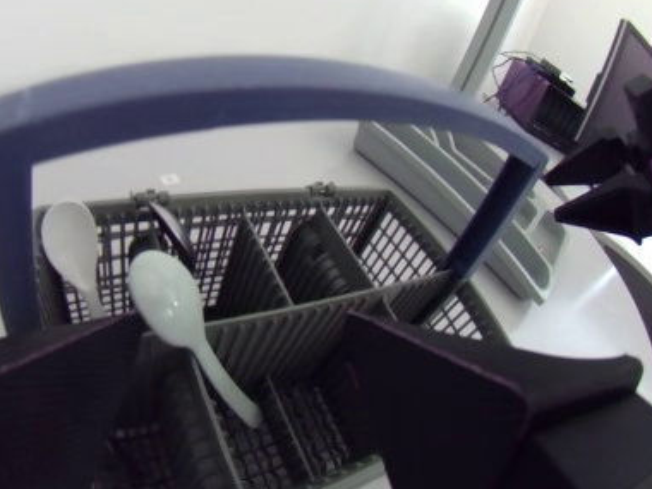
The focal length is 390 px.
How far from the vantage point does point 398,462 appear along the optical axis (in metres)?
0.082

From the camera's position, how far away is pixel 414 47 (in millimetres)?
1028

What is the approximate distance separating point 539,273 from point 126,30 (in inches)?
26.80

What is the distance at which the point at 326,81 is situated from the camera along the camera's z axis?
0.246 ft

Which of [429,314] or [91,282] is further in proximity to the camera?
[429,314]

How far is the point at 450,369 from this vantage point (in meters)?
0.068

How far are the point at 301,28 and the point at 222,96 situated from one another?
76.1 cm

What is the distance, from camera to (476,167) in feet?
2.093

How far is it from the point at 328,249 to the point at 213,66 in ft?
0.539

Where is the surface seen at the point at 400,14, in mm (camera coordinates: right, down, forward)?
(223, -587, 879)

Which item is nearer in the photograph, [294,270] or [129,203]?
[129,203]

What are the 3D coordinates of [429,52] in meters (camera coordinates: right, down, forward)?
(0.356, -0.597, 1.106)

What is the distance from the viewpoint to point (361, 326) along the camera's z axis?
108 millimetres

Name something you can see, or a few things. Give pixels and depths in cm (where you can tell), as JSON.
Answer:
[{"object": "basket", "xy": [242, 215], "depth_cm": 20.0}, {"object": "pale spoon", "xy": [194, 328]}]

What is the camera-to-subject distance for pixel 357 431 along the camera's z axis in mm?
217

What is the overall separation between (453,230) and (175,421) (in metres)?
0.421

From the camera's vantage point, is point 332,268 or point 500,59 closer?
point 332,268

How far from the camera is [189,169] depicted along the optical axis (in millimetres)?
387
